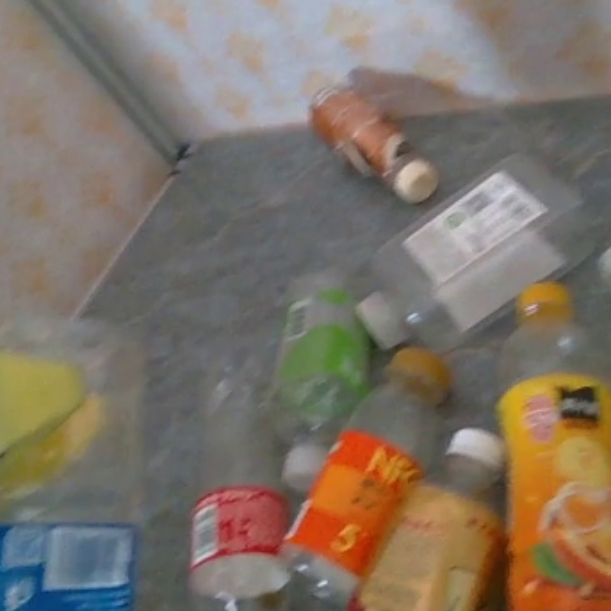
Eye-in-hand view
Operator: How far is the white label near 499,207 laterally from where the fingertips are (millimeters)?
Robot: right: 121 mm
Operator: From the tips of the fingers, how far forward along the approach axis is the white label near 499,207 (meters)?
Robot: 0.39 m
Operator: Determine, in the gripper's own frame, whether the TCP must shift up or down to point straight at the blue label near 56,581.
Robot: down
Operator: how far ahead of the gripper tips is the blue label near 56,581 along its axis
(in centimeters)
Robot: 10 cm
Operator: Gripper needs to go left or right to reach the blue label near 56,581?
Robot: left
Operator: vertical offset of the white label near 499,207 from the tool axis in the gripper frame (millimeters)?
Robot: down: 74 mm
